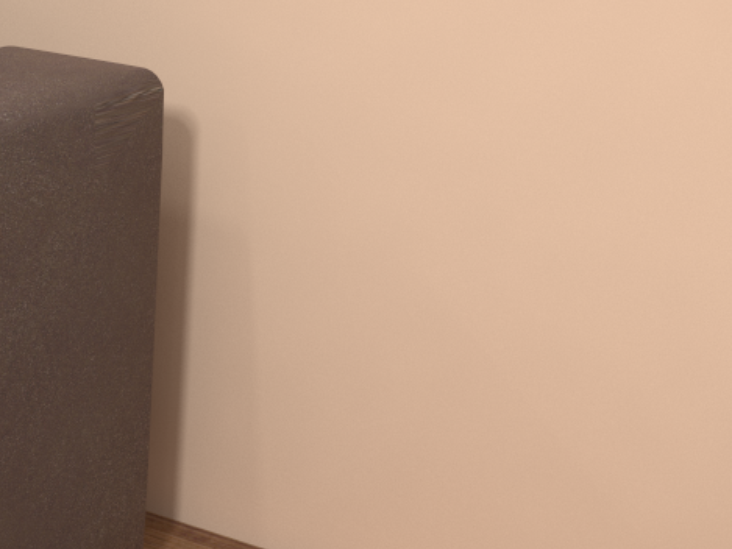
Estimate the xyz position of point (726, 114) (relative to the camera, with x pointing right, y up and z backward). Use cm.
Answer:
(43, 19, -168)

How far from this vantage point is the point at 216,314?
6.68 ft

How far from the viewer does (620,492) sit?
1.86 m

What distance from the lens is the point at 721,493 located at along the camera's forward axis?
1810mm

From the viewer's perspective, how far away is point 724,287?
1735 mm

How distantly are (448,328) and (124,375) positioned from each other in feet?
1.46

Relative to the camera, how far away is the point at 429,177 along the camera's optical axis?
1847 millimetres

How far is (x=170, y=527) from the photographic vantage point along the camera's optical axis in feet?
7.04

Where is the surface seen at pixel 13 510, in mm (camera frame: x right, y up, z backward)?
(-407, -273, -1587)

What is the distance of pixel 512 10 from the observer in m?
1.74

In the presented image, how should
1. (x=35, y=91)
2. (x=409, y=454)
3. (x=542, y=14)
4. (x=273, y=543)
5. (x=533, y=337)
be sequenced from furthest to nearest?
1. (x=273, y=543)
2. (x=409, y=454)
3. (x=533, y=337)
4. (x=542, y=14)
5. (x=35, y=91)

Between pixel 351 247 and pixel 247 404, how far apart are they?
0.31m

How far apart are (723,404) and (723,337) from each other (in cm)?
9

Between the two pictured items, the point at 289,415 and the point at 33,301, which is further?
the point at 289,415

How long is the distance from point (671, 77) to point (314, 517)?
0.83 metres

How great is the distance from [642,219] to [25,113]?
771mm

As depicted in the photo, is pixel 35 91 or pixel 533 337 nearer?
pixel 35 91

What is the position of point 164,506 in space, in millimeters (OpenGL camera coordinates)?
(-316, -363, -2172)

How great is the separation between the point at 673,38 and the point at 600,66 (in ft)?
0.31

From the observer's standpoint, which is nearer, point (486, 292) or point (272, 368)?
point (486, 292)

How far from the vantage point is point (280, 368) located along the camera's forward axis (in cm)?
202

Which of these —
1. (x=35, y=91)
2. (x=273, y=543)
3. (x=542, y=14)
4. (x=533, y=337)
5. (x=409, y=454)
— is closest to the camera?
(x=35, y=91)

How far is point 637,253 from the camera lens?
5.79 ft
